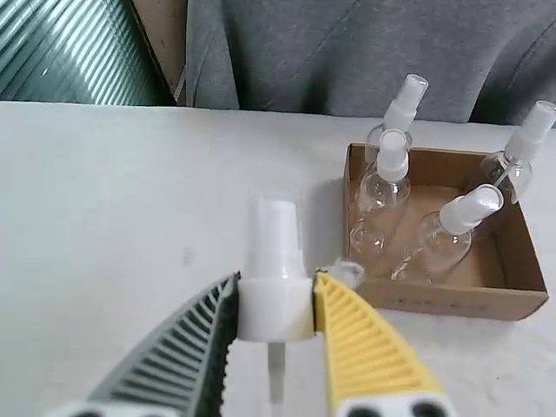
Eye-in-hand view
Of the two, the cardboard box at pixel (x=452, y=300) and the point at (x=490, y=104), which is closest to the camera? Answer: The cardboard box at pixel (x=452, y=300)
